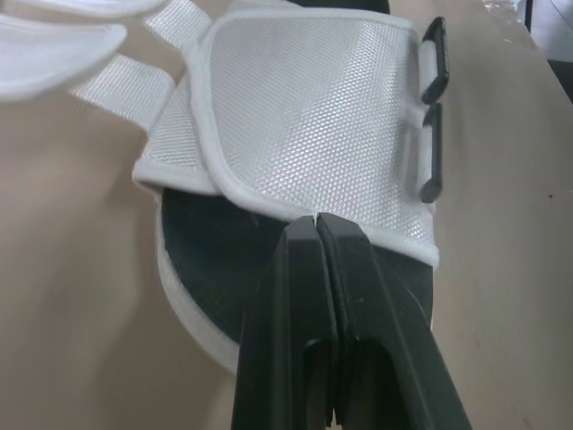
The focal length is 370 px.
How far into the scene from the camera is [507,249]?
0.16 meters

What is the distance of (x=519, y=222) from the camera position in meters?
0.17

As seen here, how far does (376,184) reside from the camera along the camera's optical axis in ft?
0.39

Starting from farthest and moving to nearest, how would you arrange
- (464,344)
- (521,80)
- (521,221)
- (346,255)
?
1. (521,80)
2. (521,221)
3. (464,344)
4. (346,255)

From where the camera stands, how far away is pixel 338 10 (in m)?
0.15

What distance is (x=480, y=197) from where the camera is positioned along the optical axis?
0.18 metres

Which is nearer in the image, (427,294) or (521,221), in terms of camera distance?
(427,294)

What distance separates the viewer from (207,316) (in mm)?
95

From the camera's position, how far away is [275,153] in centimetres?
11.5

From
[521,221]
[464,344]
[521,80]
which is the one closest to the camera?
[464,344]

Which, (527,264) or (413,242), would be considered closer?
(413,242)

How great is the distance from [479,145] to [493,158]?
0.034 ft

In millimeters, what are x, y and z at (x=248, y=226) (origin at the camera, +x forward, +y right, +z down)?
(109, -12, 4)

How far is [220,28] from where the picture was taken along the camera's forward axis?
0.14 meters

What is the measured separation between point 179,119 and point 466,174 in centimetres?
14.6

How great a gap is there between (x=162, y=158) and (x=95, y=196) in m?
0.07

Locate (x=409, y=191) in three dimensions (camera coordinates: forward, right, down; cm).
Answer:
(12.2, 4.1, -0.8)

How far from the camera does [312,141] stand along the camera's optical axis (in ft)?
0.39

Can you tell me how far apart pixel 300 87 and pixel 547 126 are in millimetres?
177

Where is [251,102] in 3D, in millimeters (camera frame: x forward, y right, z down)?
(125, -12, -39)

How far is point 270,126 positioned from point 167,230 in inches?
1.84

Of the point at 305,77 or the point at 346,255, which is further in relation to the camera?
the point at 305,77
